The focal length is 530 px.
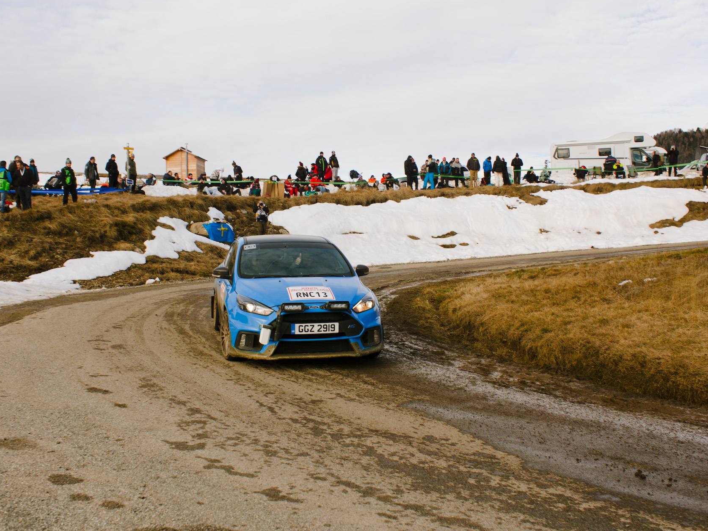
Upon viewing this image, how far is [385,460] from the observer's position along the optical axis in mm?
3723

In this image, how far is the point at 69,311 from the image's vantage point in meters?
9.86

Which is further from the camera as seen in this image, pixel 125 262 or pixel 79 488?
pixel 125 262

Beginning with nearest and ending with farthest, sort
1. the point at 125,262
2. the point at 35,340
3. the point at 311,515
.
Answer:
the point at 311,515
the point at 35,340
the point at 125,262

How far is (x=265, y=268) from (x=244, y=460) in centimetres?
384

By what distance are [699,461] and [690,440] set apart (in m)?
0.46

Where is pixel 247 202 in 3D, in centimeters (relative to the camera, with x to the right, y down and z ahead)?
(-545, -320, 2714)

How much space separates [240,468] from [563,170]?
1532 inches

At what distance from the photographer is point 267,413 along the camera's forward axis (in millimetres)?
4653

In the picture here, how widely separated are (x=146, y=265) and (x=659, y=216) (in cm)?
2581

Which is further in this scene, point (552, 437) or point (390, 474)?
point (552, 437)

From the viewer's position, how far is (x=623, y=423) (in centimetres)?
466

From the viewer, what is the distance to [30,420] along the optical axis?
167 inches

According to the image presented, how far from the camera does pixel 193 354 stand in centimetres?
670

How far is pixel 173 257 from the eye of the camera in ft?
61.8

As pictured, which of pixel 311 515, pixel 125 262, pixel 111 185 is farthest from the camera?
pixel 111 185

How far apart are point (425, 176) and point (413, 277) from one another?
17748 millimetres

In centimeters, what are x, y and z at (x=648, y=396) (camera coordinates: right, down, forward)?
(299, 133, 544)

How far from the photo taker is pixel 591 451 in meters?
4.01

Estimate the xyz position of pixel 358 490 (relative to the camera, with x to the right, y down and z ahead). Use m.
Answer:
(0.03, 1.38, 3.26)

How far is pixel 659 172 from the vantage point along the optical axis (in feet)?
121

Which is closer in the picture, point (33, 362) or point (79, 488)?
point (79, 488)

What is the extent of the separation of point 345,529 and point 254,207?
25.2 meters
